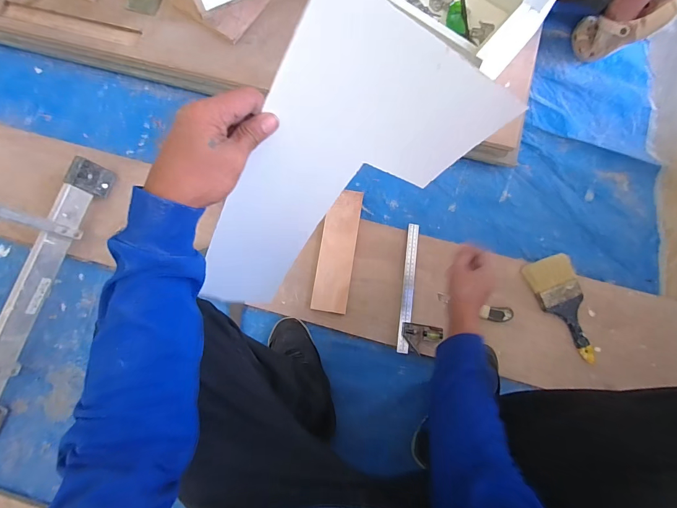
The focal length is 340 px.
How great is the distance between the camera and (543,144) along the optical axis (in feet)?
2.951

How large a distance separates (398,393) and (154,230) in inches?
26.30

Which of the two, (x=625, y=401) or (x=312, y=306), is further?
(x=312, y=306)

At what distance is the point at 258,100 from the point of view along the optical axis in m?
0.318

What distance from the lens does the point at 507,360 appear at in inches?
30.27

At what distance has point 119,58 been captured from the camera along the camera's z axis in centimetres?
91.1

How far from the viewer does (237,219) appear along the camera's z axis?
43.6 centimetres

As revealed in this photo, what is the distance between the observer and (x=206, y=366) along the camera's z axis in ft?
1.316

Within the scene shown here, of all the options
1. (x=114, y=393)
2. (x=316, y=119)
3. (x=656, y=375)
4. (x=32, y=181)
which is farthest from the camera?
(x=32, y=181)

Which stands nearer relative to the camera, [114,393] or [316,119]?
[114,393]

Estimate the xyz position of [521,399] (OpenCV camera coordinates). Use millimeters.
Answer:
(251, 200, 472)

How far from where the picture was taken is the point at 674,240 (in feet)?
2.839

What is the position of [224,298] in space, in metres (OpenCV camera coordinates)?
(-0.174, 0.068, 0.528)

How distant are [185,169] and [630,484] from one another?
55.1 centimetres

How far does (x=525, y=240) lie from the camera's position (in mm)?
859

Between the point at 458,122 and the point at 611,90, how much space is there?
2.990 ft

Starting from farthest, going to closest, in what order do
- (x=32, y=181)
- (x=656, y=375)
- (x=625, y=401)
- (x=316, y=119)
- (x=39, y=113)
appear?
(x=39, y=113) → (x=32, y=181) → (x=656, y=375) → (x=625, y=401) → (x=316, y=119)

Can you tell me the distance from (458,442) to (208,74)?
0.995 metres

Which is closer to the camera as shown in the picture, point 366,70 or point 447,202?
point 366,70

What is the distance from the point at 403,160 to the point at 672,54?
116.3cm

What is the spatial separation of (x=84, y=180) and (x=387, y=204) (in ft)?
2.397

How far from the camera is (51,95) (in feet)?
3.098

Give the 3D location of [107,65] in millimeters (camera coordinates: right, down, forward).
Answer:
(-636, -518, 947)
